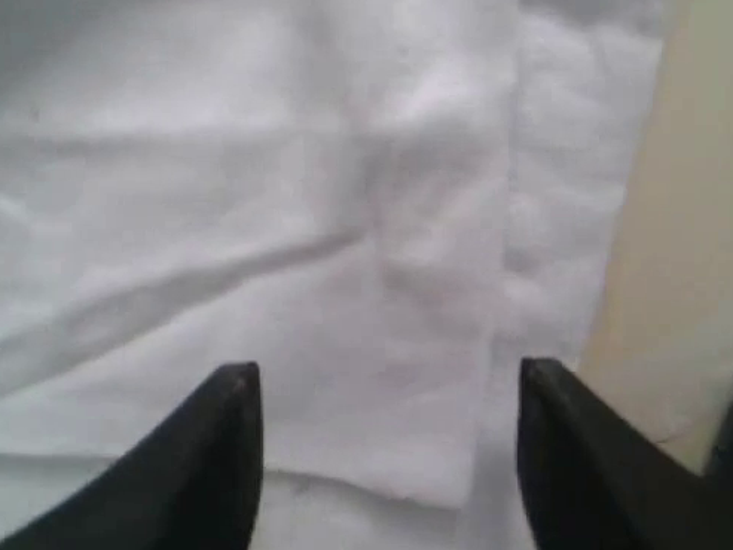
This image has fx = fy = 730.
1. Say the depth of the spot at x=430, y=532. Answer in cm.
17.7
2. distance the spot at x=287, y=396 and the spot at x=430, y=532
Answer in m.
0.049
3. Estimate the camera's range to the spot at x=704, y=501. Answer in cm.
7.8
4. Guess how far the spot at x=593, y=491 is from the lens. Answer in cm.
8.6
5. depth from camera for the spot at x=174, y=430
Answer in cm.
9.5
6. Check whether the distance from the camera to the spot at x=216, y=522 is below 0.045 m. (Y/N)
N
